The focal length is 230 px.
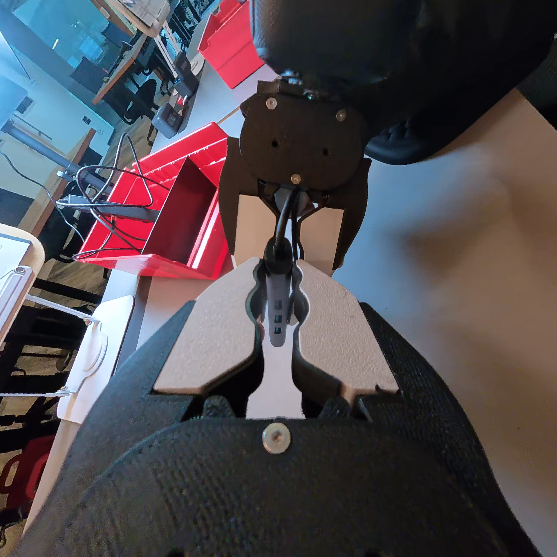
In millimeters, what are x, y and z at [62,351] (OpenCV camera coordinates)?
(-2038, 688, 2205)

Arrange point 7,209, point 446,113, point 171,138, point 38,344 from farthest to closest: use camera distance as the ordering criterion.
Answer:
point 7,209
point 38,344
point 171,138
point 446,113

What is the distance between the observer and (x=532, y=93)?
0.830 feet

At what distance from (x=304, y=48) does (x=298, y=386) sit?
98 mm

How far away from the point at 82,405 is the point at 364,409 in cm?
54.4

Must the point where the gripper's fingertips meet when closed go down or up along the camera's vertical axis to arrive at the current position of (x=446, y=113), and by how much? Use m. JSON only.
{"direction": "up", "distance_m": 0.154}

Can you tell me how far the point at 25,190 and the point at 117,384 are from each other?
5494 mm

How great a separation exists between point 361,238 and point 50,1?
6.921m

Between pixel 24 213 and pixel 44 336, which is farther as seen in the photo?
pixel 24 213

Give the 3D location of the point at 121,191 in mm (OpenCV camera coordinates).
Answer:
(-322, -179, 479)

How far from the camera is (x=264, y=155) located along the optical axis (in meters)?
0.139

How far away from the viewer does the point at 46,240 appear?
5.382 feet

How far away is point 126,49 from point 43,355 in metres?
3.310

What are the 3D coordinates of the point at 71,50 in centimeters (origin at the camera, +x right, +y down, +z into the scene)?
(-366.8, -404.3, 414.6)

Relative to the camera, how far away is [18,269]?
35.2cm

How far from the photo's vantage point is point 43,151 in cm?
56.6

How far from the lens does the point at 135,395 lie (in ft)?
0.201

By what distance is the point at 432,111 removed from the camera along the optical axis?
9.36 inches

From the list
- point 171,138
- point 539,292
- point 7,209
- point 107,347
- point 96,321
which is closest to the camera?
point 539,292

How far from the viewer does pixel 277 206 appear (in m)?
0.174

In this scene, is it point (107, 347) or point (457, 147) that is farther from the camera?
point (107, 347)

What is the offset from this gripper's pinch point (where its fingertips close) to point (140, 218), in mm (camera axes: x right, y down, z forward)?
(-256, -102, 291)

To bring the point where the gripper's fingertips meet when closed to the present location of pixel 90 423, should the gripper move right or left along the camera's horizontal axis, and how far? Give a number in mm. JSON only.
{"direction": "left", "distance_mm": 44}

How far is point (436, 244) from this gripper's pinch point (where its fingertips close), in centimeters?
15.9

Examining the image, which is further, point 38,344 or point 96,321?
point 38,344

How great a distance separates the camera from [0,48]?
0.394 m

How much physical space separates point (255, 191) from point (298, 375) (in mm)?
117
